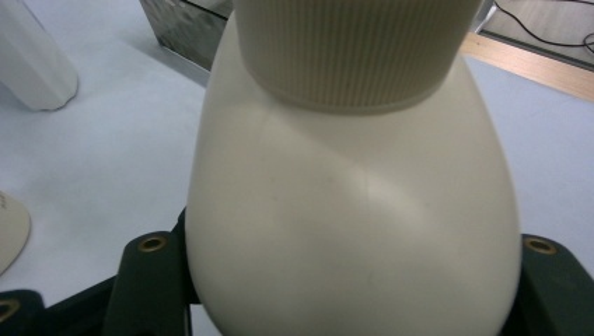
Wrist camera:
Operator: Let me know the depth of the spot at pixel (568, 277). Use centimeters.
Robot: Looks like 6.7 cm.
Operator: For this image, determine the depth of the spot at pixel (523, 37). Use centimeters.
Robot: Maybe 140.5 cm.
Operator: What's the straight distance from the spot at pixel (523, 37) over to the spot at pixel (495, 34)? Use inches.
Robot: About 4.9 in apart.
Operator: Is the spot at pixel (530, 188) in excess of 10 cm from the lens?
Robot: Yes
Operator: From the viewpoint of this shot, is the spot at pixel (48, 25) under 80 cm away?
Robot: Yes
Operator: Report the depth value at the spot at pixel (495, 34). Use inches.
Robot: Looks like 55.9 in.
